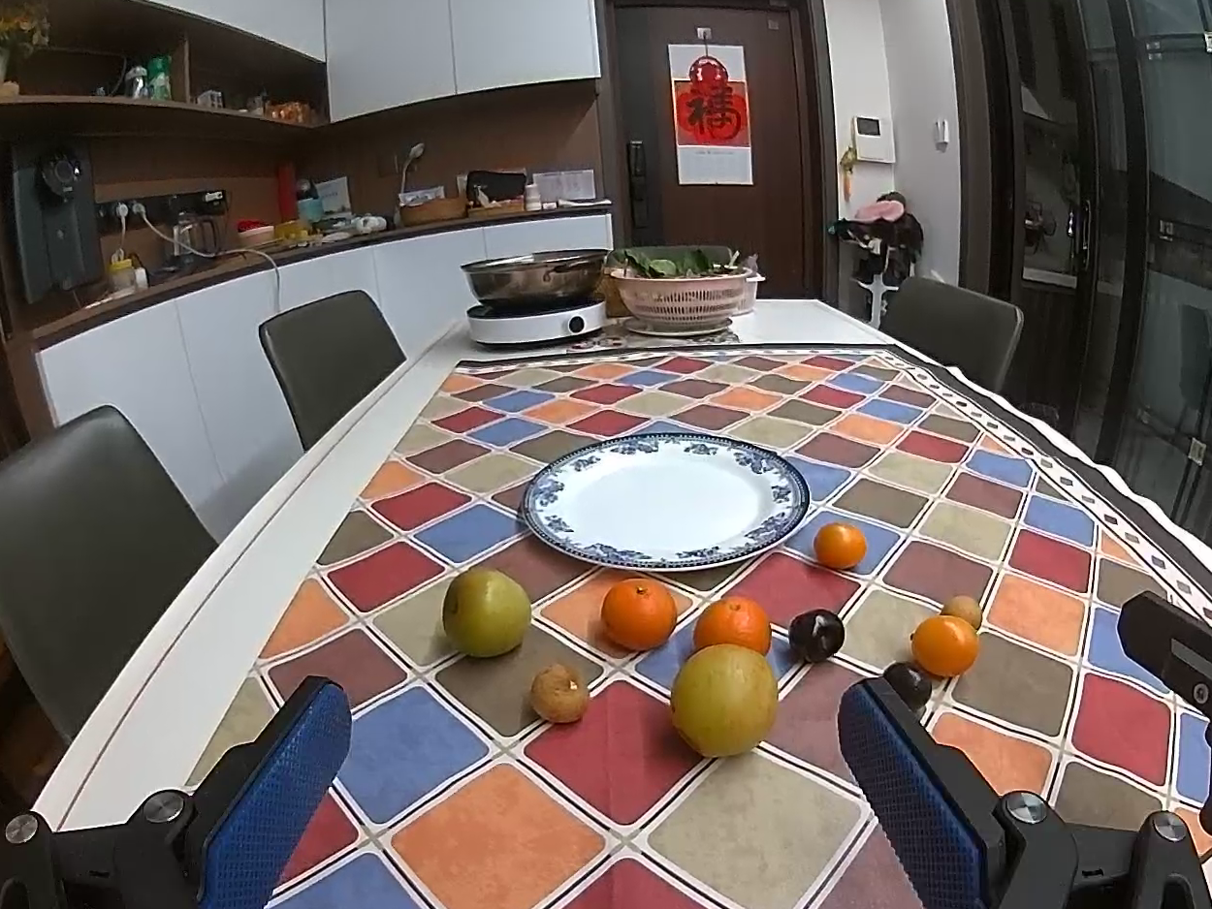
If the induction cooker seen at x=538, y=309 were mistakenly moved to exactly where the yellow-green pear seen at x=724, y=701 is, would it shift to the left or right? Right.
With a barrier placed midway between the yellow-green pear seen at x=724, y=701 and the green pear seen at x=485, y=611, which side of it in the image, left or right, would the arm reach to grab the yellow-green pear seen at x=724, y=701? Right.
